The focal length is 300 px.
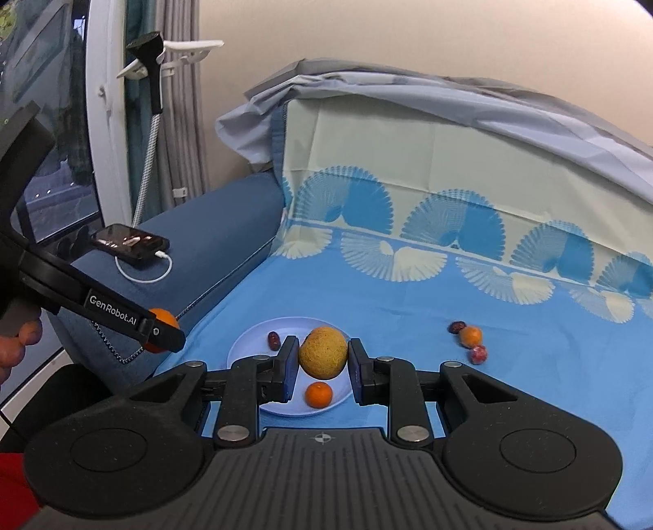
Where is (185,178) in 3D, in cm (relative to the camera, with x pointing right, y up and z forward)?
(-50.1, 34.4, 98.2)

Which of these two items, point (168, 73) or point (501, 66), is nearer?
point (501, 66)

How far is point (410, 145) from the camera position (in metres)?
0.68

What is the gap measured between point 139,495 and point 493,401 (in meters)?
0.09

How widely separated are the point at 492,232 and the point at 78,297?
79.4 cm

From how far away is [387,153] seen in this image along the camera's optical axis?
0.71 metres

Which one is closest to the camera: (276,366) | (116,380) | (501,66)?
(276,366)

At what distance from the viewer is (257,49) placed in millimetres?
823

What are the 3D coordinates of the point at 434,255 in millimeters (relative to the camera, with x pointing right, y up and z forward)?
(274, 47, 731)

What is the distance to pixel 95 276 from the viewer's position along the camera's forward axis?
35.8 cm

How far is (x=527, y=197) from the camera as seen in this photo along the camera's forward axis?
62.2 cm

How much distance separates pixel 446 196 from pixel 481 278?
0.716 ft

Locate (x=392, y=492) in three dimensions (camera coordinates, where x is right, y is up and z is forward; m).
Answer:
(0.011, -0.037, 0.041)

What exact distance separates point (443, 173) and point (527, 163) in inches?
8.94

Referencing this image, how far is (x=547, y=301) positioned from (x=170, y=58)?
3.954 feet

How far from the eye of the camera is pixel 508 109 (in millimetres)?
555

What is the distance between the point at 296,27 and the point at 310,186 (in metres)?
0.57

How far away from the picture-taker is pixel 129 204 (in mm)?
970

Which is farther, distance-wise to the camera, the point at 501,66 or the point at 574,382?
the point at 501,66

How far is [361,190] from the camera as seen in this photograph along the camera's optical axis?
2.462 feet

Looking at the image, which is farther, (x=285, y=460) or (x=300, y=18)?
(x=300, y=18)

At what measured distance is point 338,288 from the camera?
0.64 m

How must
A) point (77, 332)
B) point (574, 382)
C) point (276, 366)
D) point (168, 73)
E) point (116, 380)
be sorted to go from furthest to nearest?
point (168, 73)
point (574, 382)
point (116, 380)
point (77, 332)
point (276, 366)
